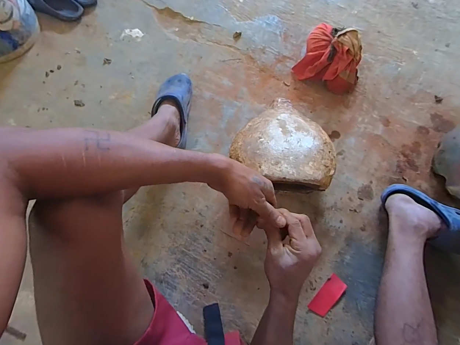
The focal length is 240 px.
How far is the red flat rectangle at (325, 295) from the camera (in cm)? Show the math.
Edges: (341, 280), (314, 313)
Actual size ≈ 10.8 cm
Apparent size = √((341 - 314)² + (313 - 280)²) = 43 px
Depth = focal length × actual size / apparent size = 240 × 10.8 / 43 = 60.3 cm
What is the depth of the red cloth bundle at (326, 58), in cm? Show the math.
Edges: (353, 28), (329, 90)
Actual size ≈ 21.2 cm
Apparent size = √((353 - 329)² + (90 - 28)²) = 66 px
Depth = focal length × actual size / apparent size = 240 × 21.2 / 66 = 77.1 cm
